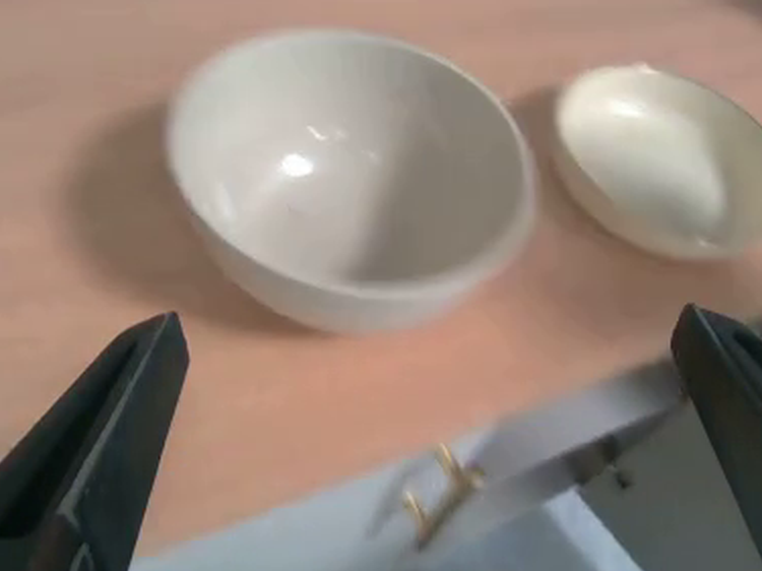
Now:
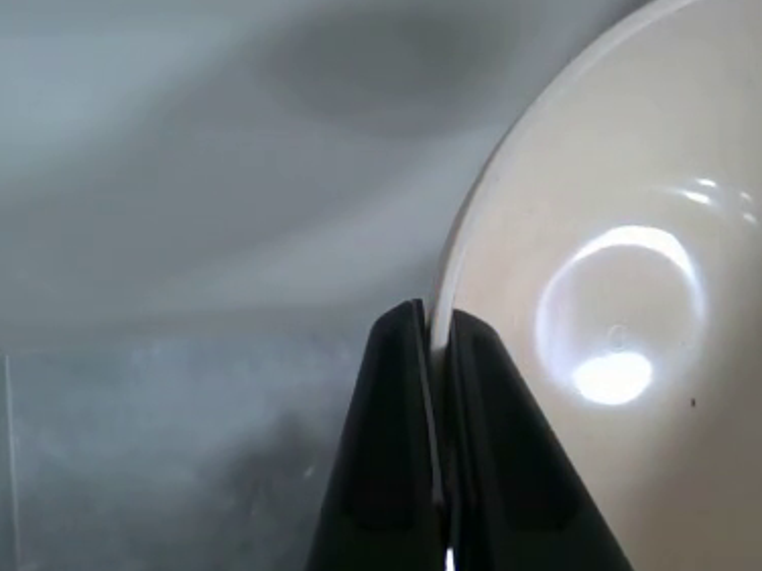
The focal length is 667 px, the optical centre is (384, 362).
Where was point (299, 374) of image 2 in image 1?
out of view
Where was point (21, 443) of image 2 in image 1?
out of view
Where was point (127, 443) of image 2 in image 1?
out of view
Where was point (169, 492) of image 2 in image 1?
out of view
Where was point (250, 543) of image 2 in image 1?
out of view
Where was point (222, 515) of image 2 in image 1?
out of view
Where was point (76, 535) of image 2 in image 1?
out of view
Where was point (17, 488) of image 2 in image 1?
out of view
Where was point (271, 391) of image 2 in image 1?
out of view
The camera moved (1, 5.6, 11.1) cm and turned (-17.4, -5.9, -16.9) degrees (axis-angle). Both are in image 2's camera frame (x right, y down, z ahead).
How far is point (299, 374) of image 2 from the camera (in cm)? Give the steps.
Match in image 1: out of view, so can't triangulate
Estimated depth ≈ 82.3 cm
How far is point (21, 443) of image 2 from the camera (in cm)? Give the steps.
Match in image 1: out of view, so can't triangulate
Estimated depth ≈ 71.5 cm
